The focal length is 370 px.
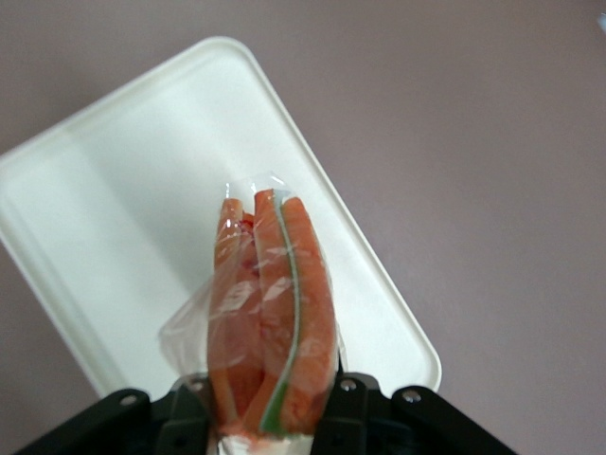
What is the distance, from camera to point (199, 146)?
13.06 inches

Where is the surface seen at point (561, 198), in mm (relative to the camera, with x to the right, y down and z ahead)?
(247, -29, 351)

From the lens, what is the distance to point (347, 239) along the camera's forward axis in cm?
33.7

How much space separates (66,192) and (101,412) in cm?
29.1

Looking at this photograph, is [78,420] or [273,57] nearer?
[78,420]

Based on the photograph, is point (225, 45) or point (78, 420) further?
point (225, 45)

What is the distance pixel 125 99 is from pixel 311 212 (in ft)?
0.65

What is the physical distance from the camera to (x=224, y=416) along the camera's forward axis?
103 millimetres

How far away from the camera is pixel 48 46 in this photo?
0.33 metres

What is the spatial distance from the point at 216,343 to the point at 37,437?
0.33 meters

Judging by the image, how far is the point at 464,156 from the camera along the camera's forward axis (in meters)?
0.35

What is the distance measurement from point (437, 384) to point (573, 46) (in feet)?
1.16

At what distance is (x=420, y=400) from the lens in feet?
0.33

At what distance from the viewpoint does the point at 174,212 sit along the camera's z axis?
0.33 meters

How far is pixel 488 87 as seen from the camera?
0.35 meters

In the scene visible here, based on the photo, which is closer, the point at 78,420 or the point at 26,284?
the point at 78,420

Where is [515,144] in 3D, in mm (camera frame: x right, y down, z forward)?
(201, -81, 349)

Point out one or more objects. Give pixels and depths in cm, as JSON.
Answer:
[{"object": "sandwich", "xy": [270, 314], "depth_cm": 12.2}]
